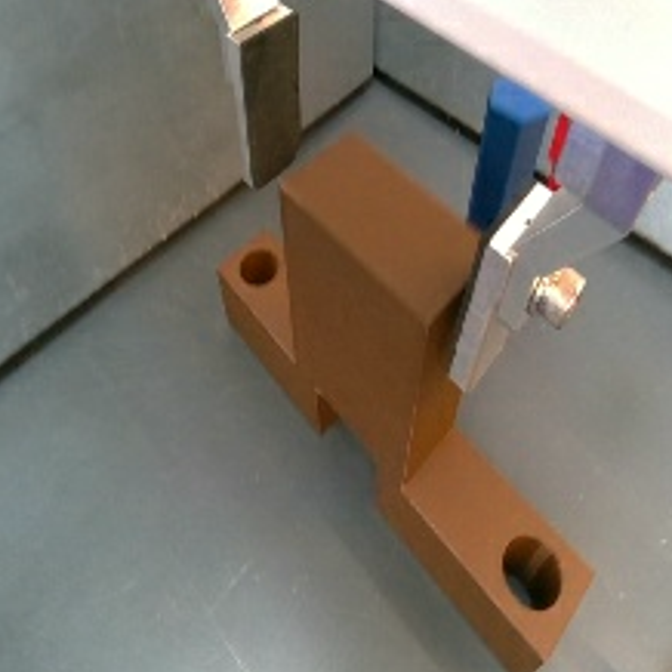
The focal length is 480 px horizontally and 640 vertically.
how far between the surface at (211, 84) and the surface at (103, 127)
(A) 16 centimeters (B) 7 centimeters (C) 25 centimeters (D) 10 centimeters
Answer: B
Tell me the distance from the viewpoint to the surface at (211, 84).
(A) 6 centimeters (B) 17 centimeters (C) 10 centimeters (D) 29 centimeters
Answer: D
Can you tell how far the surface at (346, 365) is from the camera?
(A) 17 centimeters (B) 28 centimeters
Answer: A
I want the one farther from the camera, the surface at (374, 50) or the surface at (356, 331).
(A) the surface at (356, 331) (B) the surface at (374, 50)
Answer: B
Distance of the surface at (322, 667) from the lens?
(A) 17 centimeters (B) 73 centimeters (C) 28 centimeters (D) 45 centimeters
Answer: A
how much farther is the surface at (103, 127) compared to the surface at (35, 645)
(A) 8 centimeters (B) 5 centimeters
Answer: A
